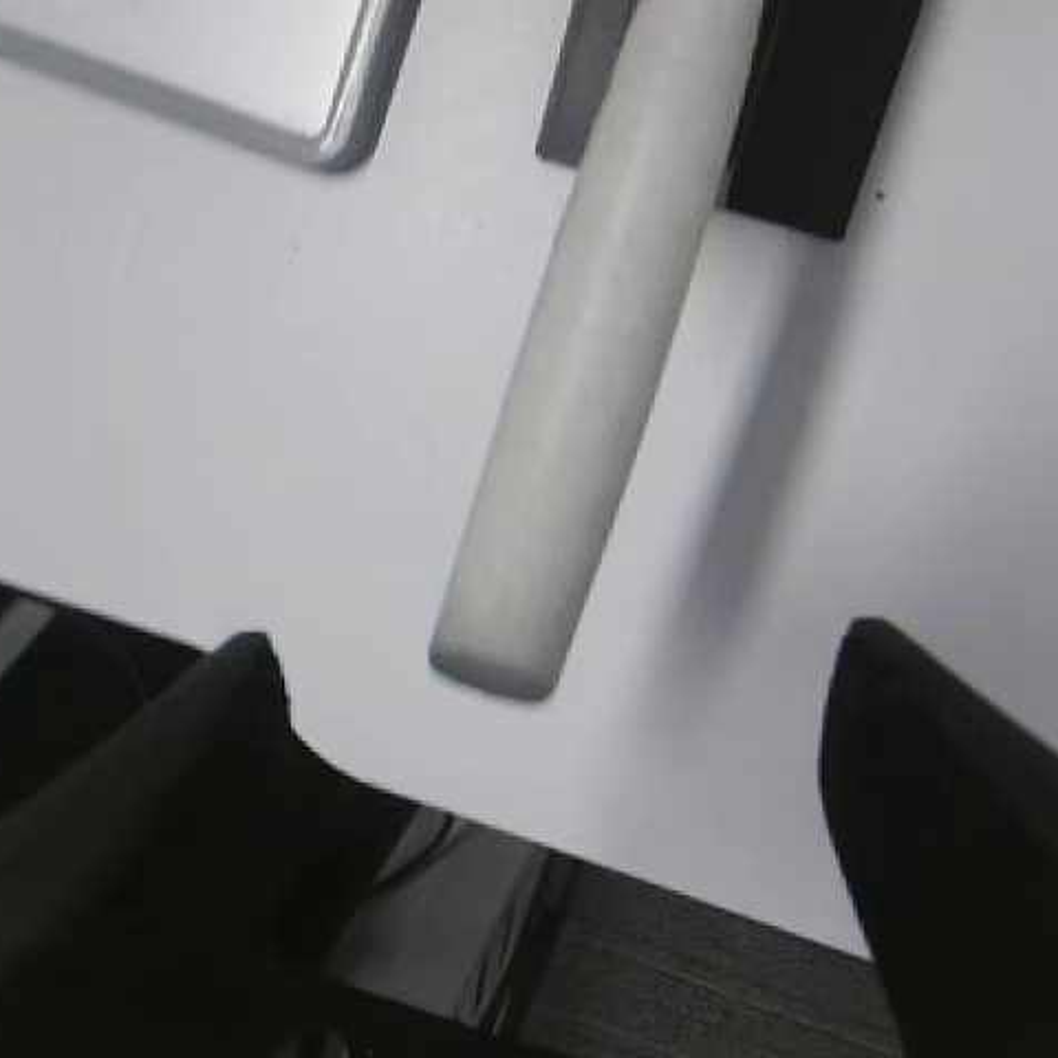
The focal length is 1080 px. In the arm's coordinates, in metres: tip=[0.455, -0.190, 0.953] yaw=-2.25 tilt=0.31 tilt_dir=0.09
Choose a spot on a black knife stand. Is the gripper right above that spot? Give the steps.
Black knife stand: pixel (821, 111)
Spot straight below the gripper: (602, 629)
Gap right in the picture: about 0.030 m
Gap up in the picture: about 0.084 m
Picture right, in the arm's axes = (cos(yaw), sin(yaw)) = (cos(-2.25), sin(-2.25)) = (-0.628, -0.778)
Picture up, in the arm's axes = (-sin(yaw), cos(yaw)) = (0.778, -0.628)
Move = gap right * picture right + gap up * picture up = 0.030 * (-0.628, -0.778) + 0.084 * (0.778, -0.628) = (0.047, -0.076) m
Goal = tip + move = (0.455, -0.190) + (0.047, -0.076) = (0.502, -0.266) m
Length of the move = sqrt(0.047^2 + (-0.076)^2) = 0.089 m
Lined up (within 0.02 m)? 0.089 >= 0.02, so no
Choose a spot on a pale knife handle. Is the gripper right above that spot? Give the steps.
Pale knife handle: pixel (600, 353)
Spot straight below the gripper: (602, 629)
Gap right in the picture: about 0.001 m
Gap up in the picture: about 0.038 m
Picture right, in the arm's axes = (cos(yaw), sin(yaw)) = (cos(-2.25), sin(-2.25)) = (-0.628, -0.778)
Picture up, in the arm's axes = (-sin(yaw), cos(yaw)) = (0.778, -0.628)
Move = gap right * picture right + gap up * picture up = 0.001 * (-0.628, -0.778) + 0.038 * (0.778, -0.628) = (0.029, -0.025) m
Goal = tip + move = (0.455, -0.190) + (0.029, -0.025) = (0.484, -0.215) m
Length of the move = sqrt(0.029^2 + (-0.025)^2) = 0.038 m
Lined up (within 0.02 m)? 0.038 >= 0.02, so no
